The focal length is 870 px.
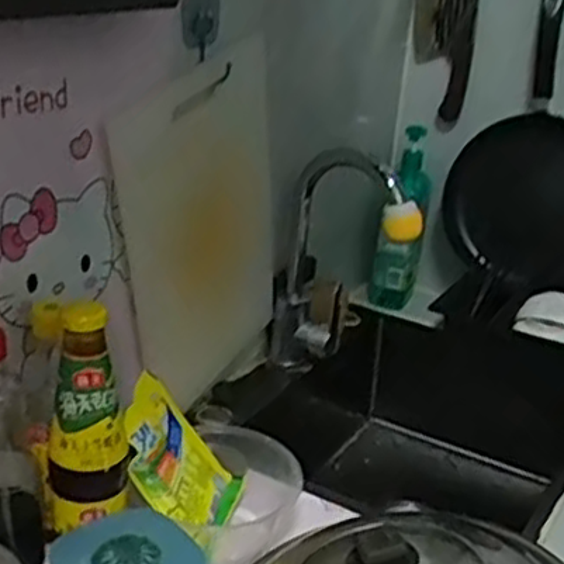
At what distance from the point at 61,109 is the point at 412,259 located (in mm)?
709

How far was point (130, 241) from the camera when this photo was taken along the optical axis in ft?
2.82

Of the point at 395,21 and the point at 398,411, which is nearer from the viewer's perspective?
the point at 395,21

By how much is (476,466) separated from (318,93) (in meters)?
0.59

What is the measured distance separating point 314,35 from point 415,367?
526mm

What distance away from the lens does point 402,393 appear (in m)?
1.42

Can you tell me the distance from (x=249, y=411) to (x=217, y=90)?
41.0 cm

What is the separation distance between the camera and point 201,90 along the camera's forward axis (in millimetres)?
902

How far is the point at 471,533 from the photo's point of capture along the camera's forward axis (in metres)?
0.76

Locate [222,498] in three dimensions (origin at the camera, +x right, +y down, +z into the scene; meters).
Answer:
(-0.059, 0.217, 0.863)

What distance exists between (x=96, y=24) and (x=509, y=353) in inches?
30.07

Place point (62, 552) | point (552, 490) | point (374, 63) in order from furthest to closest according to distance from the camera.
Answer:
point (374, 63)
point (552, 490)
point (62, 552)

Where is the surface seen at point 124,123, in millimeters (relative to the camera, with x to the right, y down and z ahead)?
(-143, -143, 804)

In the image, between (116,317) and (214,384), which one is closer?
(116,317)

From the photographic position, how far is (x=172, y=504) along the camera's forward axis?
795 millimetres

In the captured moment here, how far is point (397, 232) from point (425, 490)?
0.43 meters

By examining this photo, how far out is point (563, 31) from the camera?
44.08 inches

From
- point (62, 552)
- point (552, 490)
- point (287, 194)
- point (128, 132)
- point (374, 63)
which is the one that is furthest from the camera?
point (374, 63)

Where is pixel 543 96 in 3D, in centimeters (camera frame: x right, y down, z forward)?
(34.9, -24.7, 117.8)

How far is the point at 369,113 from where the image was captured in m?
1.38

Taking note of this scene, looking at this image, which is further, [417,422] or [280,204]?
[417,422]

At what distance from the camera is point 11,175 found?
72.4cm

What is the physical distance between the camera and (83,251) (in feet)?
2.71
